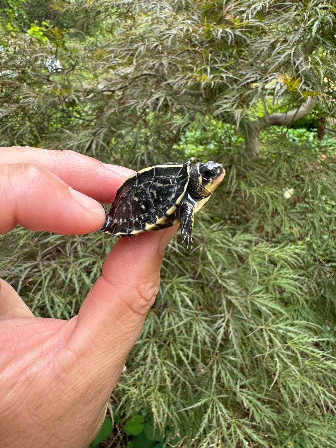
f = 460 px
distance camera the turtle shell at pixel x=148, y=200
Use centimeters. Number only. 11.0
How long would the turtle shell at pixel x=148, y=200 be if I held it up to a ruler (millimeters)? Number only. 27
